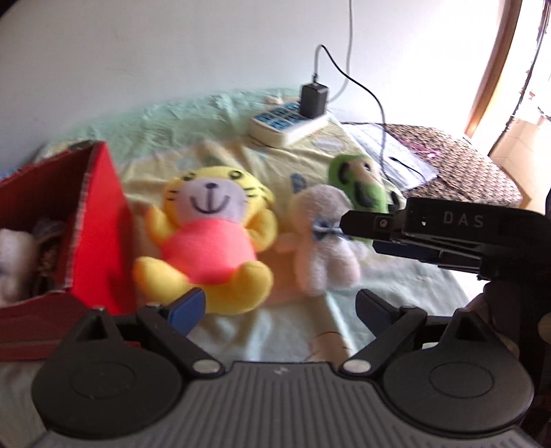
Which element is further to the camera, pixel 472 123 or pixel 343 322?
pixel 472 123

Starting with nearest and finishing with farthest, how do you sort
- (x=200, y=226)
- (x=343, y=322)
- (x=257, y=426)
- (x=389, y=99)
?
(x=257, y=426), (x=200, y=226), (x=343, y=322), (x=389, y=99)

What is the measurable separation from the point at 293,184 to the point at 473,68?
42.40 inches

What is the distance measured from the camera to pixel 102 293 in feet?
0.554

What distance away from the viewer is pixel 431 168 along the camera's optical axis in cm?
65.6

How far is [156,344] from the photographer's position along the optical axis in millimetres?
74

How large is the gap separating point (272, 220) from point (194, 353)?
0.210 metres

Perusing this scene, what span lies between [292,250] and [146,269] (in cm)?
15.1

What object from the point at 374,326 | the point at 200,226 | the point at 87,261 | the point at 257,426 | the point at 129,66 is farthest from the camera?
the point at 129,66

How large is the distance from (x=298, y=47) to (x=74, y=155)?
58.5 cm

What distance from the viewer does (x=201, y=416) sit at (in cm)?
4.1

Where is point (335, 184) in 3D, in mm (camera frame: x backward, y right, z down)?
(-323, 67, -57)

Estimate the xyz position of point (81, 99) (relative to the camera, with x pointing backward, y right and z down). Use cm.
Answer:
(-43.3, -51.0, -32.9)

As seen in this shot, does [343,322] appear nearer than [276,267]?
Yes

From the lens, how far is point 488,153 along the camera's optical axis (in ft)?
3.503

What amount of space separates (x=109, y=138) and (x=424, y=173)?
808mm

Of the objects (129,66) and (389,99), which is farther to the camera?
(389,99)

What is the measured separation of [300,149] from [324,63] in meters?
0.369

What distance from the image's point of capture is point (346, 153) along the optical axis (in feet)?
1.471

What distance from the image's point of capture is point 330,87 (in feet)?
2.191

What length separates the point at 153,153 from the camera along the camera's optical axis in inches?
16.17

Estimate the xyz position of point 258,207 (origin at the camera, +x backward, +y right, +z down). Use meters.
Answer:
(-0.266, -0.025, -0.023)

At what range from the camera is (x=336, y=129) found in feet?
1.645
